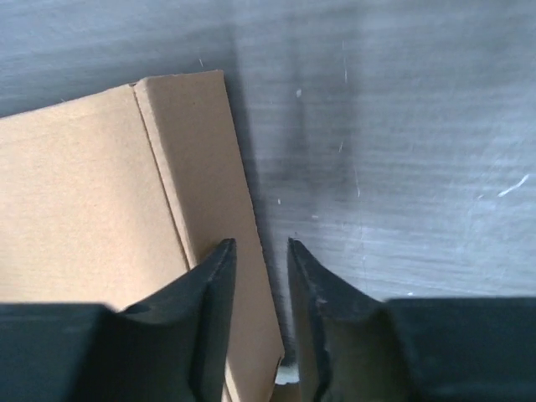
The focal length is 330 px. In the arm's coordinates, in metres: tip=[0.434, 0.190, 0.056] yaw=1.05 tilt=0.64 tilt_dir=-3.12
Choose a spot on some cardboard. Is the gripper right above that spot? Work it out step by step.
Cardboard: at (123, 184)
Going straight down, the gripper lands at: (284, 215)
Gap right in the image ≈ -0.047 m
Gap up in the image ≈ 0.030 m
Image right, in the arm's axes = (cos(yaw), sin(yaw)) = (cos(1.05), sin(1.05)) = (0.498, 0.867)
Image up, in the arm's axes = (-sin(yaw), cos(yaw)) = (-0.867, 0.498)
Move = gap right * image right + gap up * image up = -0.047 * (0.498, 0.867) + 0.030 * (-0.867, 0.498) = (-0.049, -0.026) m
Target = tip + move = (0.434, 0.190) + (-0.049, -0.026) = (0.385, 0.164) m
Distance to move = sqrt((-0.049)^2 + (-0.026)^2) = 0.055 m
Lined up (within 0.02 m)? 0.055 >= 0.02, so no
